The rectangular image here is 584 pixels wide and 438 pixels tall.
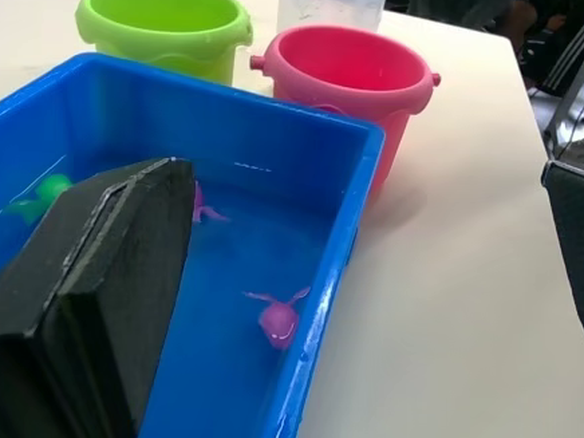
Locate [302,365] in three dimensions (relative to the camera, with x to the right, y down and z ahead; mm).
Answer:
(3, 48, 173)

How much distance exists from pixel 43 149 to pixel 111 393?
0.850 feet

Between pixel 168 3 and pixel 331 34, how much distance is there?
12.5 cm

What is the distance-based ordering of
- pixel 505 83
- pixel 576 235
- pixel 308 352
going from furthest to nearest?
pixel 505 83 > pixel 308 352 > pixel 576 235

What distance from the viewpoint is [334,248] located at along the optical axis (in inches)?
8.37

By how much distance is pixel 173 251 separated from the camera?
88mm

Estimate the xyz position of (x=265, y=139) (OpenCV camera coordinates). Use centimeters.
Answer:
(-1.5, -4.6, 30.9)

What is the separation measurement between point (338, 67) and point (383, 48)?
3.5cm

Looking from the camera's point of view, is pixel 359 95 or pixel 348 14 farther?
pixel 348 14

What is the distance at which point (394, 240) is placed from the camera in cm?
33.2

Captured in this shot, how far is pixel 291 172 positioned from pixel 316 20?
0.146 m

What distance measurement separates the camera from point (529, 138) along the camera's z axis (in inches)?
18.14

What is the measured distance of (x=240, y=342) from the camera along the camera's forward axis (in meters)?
0.243

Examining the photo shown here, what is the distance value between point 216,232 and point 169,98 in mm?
84

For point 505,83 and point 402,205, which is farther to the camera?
point 505,83

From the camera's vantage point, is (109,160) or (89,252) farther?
(109,160)

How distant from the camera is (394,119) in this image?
0.315m

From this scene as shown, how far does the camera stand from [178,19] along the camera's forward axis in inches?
15.65

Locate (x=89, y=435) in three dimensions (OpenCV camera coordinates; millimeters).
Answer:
(-25, 27, 68)

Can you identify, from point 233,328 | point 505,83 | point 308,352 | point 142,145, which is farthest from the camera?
point 505,83

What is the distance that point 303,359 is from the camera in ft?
0.571

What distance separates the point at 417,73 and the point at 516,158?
0.143 metres

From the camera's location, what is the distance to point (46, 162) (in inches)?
11.79
